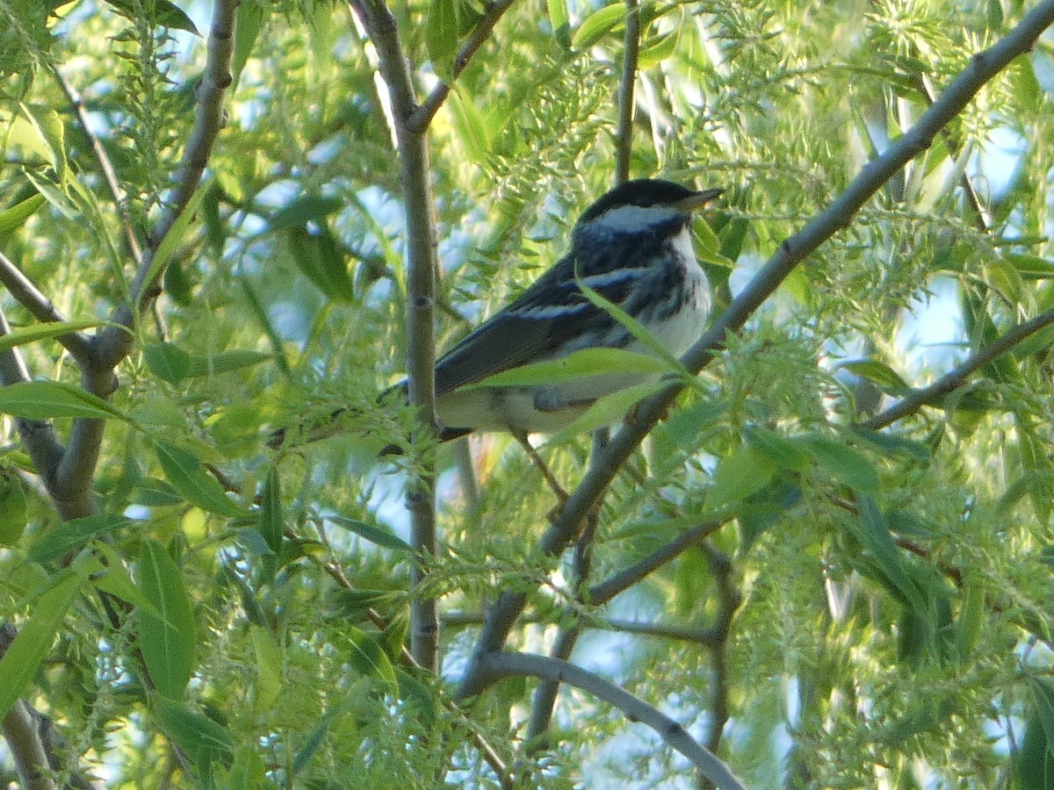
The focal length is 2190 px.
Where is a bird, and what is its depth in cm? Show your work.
Location: (569, 320)
Endpoints: (272, 443), (721, 190)
Apparent size = sqrt((721 - 272)^2 + (443 - 190)^2) = 515 px
True size ≈ 12.5 cm
Depth = focal length * true size / apparent size = 2190 * 12.5 / 515 = 53.2 cm
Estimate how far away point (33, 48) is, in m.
0.304
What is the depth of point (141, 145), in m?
0.318
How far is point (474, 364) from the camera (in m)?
0.522
